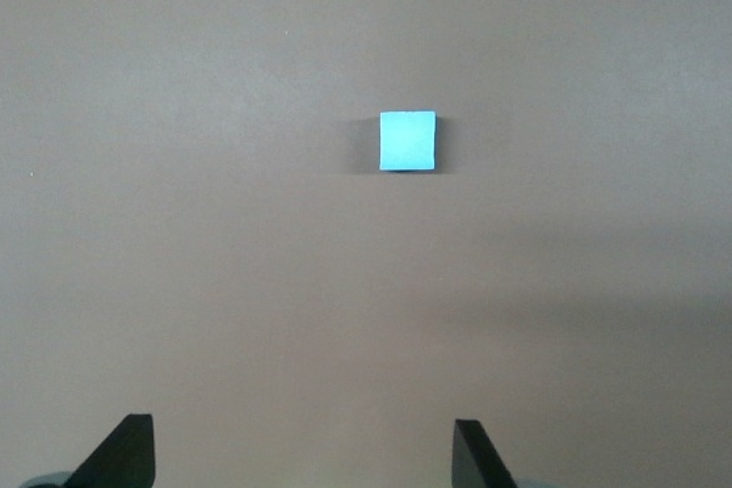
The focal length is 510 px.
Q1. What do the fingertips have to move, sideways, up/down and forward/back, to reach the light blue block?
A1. Right 85 mm, then up 161 mm, then forward 396 mm

